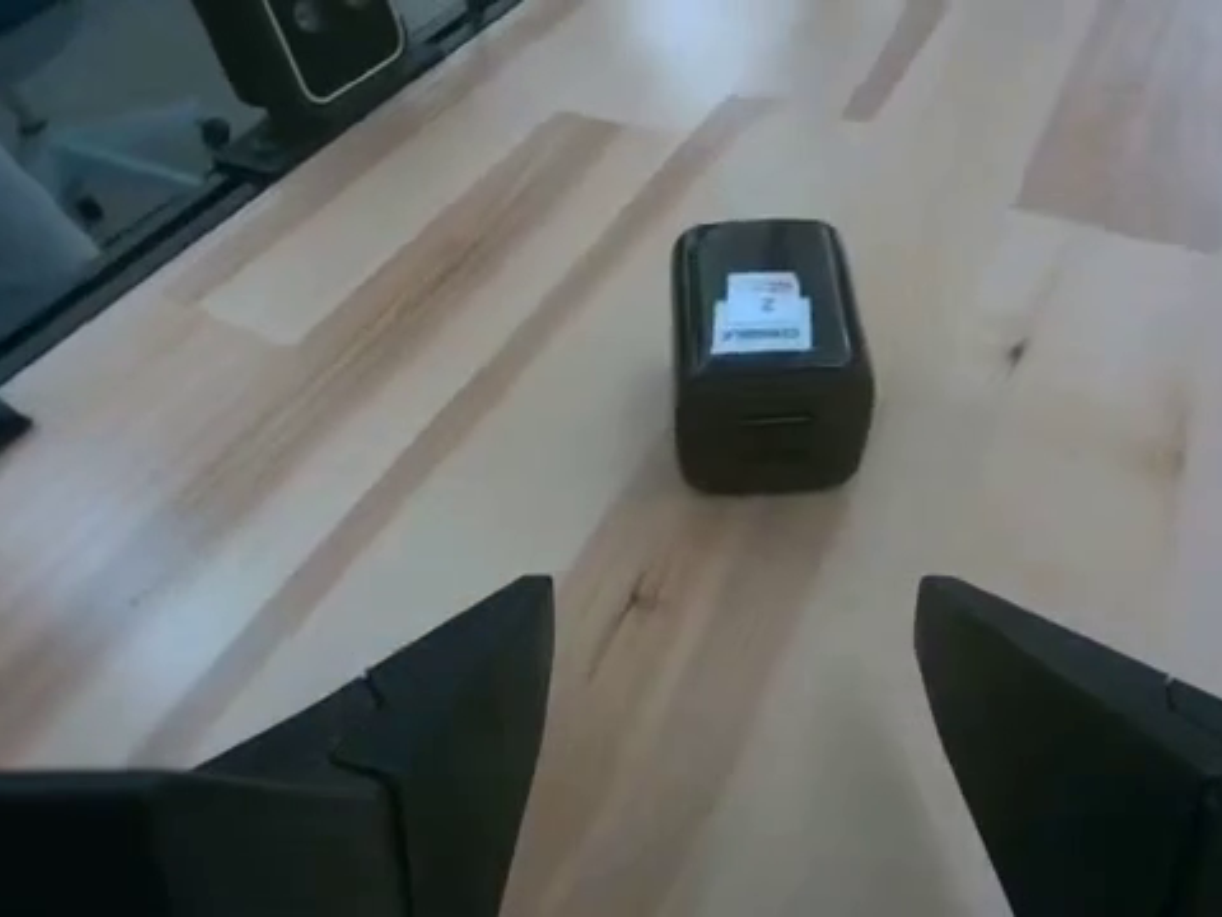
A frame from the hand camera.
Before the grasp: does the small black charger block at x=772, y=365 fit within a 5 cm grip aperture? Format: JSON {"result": true}
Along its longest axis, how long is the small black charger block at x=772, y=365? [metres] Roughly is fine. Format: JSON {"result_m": 0.05}
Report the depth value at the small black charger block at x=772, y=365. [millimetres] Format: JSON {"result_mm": 128}
